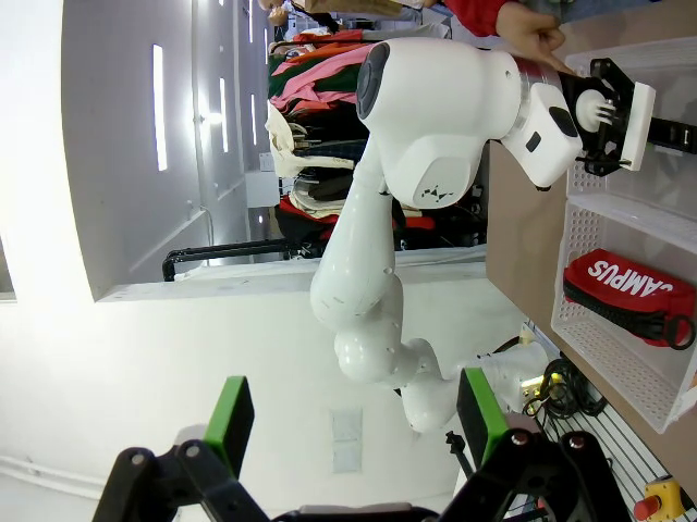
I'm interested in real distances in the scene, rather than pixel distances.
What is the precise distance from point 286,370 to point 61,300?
4.113ft

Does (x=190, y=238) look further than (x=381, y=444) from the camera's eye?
Yes

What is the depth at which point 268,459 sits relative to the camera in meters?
2.018

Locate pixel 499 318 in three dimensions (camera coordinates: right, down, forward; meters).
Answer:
(0.847, 0.290, 2.116)

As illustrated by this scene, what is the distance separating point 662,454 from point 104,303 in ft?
6.931

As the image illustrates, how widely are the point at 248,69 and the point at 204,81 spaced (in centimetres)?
189.2

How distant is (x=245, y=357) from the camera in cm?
181.6

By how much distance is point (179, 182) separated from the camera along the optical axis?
313.3 cm

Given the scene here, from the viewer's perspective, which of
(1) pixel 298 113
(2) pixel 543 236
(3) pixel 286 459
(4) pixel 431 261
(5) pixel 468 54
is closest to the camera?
(5) pixel 468 54

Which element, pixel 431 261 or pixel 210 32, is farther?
pixel 210 32

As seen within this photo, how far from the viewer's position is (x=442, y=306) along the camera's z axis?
2034mm

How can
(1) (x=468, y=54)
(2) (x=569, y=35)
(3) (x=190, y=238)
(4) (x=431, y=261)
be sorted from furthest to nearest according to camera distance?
(3) (x=190, y=238) → (4) (x=431, y=261) → (2) (x=569, y=35) → (1) (x=468, y=54)

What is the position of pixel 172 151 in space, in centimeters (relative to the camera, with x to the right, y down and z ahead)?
(-146.3, -95.4, 295.2)

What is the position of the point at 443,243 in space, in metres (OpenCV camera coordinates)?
(0.667, -0.169, 2.740)

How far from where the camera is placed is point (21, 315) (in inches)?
65.87

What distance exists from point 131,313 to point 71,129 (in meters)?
0.960

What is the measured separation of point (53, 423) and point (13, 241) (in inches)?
48.94

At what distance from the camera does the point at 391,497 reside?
7.227 feet

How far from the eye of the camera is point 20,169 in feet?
4.647

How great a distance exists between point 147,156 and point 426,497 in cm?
299.7

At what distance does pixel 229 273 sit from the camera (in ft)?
6.931

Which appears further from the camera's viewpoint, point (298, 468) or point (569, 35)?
point (298, 468)

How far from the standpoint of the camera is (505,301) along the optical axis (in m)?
2.083
